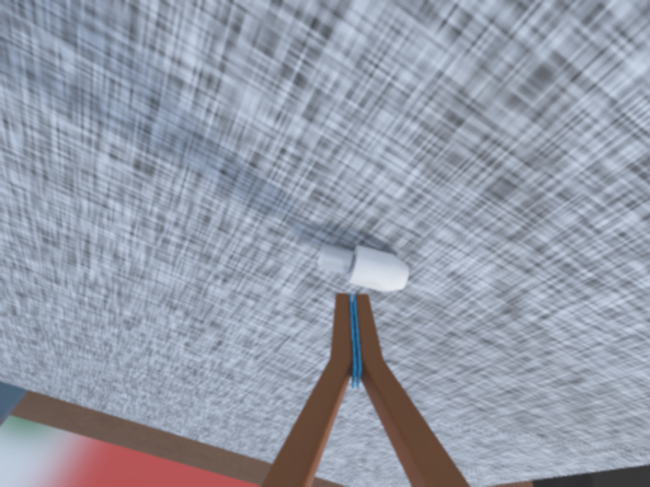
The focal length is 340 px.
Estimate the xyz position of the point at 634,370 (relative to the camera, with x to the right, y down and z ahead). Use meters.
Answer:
(0.159, 0.066, 0.173)

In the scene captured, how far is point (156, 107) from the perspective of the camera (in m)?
0.110

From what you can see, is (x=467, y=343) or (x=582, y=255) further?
(x=467, y=343)

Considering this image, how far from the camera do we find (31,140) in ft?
0.415

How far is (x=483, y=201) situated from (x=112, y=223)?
0.155 meters

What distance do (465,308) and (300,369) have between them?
12.1 cm

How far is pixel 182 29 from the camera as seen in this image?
93 mm

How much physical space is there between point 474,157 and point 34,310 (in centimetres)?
27.6

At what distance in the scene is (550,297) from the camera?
0.475ft

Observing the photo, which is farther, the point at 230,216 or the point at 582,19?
the point at 230,216

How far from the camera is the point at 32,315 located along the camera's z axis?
0.754ft

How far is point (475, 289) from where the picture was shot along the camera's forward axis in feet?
0.486

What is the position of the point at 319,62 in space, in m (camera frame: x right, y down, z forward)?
(-0.002, -0.050, 0.094)

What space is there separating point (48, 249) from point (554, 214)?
229mm

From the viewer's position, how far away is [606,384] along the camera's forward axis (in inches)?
7.32

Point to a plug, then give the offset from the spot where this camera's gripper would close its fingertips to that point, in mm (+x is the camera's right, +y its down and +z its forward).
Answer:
(366, 266), offset (6, -13, 8)

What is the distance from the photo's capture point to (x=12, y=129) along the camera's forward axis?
4.91 inches

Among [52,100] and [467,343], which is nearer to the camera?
[52,100]
